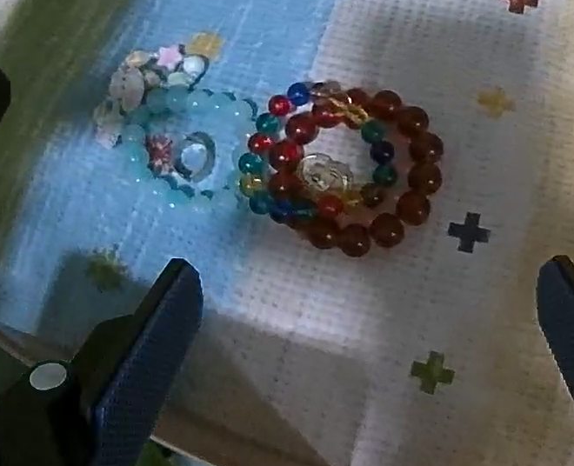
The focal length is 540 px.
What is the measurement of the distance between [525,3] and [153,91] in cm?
18.3

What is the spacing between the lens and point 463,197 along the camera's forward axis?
8.02 inches

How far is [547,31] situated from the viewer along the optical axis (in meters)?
0.21

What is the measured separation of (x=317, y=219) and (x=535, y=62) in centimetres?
11.8

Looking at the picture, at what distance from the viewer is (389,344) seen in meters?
0.20

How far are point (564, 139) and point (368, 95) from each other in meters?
0.09

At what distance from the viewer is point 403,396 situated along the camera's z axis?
192 millimetres

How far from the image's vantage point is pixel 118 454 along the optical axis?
8.3cm

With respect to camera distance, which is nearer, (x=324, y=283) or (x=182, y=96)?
(x=324, y=283)

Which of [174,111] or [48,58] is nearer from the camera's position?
[174,111]

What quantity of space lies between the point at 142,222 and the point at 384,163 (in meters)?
0.11

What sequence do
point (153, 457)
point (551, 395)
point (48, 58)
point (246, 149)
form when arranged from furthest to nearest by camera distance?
point (48, 58) → point (246, 149) → point (153, 457) → point (551, 395)

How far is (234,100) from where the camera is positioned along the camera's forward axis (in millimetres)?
238

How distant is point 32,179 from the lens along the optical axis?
24.6 centimetres

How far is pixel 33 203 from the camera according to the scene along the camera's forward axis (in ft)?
0.80

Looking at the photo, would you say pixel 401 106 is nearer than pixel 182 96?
Yes

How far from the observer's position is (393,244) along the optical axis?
20.6 centimetres

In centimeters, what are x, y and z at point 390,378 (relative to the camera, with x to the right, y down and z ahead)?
(3.7, 5.6, 19.5)

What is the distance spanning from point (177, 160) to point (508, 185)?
142 millimetres

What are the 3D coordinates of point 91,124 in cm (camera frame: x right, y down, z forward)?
(-9.7, -4.9, 24.8)

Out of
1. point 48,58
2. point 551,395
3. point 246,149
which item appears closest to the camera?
point 551,395

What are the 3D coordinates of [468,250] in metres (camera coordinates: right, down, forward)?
(0.069, 0.008, 0.199)

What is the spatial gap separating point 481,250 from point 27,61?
0.26 m
